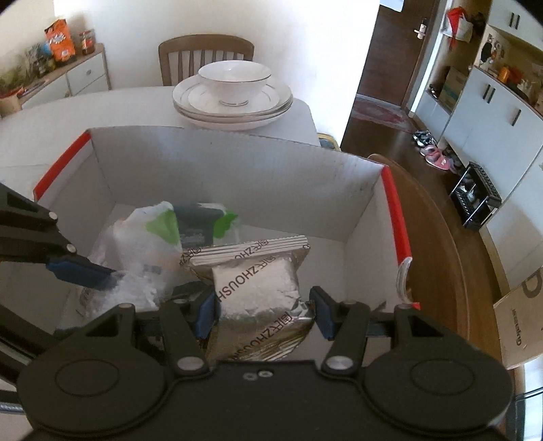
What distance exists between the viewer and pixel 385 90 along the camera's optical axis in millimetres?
2314

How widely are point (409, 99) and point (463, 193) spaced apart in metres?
1.473

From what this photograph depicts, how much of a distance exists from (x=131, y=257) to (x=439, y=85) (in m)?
2.923

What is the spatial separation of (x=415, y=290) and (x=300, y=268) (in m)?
0.159

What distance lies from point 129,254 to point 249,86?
0.949 ft

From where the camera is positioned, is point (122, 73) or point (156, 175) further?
point (122, 73)

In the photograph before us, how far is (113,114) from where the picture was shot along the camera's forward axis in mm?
408

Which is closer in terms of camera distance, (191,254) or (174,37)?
(191,254)

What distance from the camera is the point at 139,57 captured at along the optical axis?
92.0 centimetres

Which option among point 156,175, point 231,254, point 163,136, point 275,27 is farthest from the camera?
point 275,27

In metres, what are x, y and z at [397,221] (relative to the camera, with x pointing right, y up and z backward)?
(0.085, 0.007, -0.149)

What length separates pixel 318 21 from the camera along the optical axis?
778mm

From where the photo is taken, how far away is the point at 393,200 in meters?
0.161

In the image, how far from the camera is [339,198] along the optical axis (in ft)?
0.710

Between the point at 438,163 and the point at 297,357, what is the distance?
225.1cm

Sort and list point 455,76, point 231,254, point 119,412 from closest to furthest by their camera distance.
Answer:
point 119,412, point 231,254, point 455,76

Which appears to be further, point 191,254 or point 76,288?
point 76,288

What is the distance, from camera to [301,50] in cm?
90.1

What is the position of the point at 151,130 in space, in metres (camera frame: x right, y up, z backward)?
(-0.098, 0.086, -0.188)

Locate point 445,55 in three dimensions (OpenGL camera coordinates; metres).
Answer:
(1.816, 1.789, -1.596)

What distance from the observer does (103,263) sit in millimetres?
170

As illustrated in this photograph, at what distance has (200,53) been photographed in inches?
35.73

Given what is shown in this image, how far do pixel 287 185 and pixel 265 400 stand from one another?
0.191 metres
